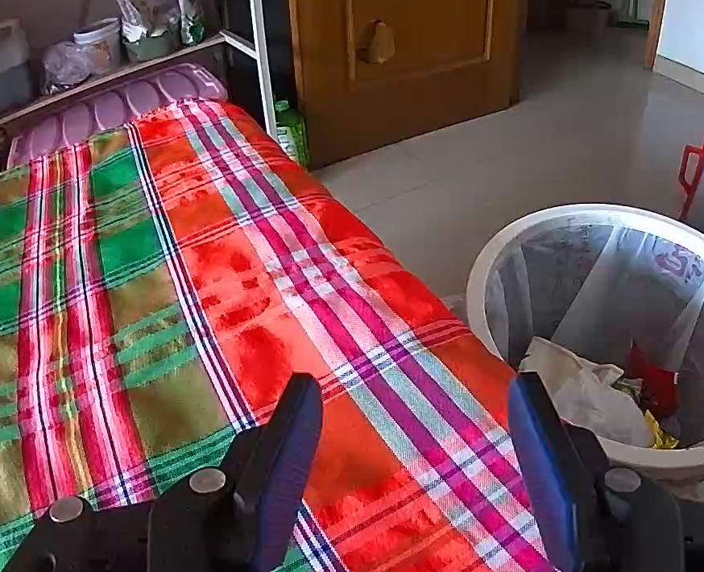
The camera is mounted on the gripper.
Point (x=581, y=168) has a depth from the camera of 1317 millimeters.
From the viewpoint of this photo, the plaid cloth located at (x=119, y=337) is 245 millimeters away.
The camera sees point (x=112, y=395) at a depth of 219 millimeters.
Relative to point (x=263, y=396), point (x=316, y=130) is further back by 1064 millimeters.
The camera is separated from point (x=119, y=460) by 194 millimeters.
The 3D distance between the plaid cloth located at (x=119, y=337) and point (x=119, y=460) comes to 74 millimeters.
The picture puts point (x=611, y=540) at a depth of 62 millimeters.
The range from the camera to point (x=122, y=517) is 76 millimeters.
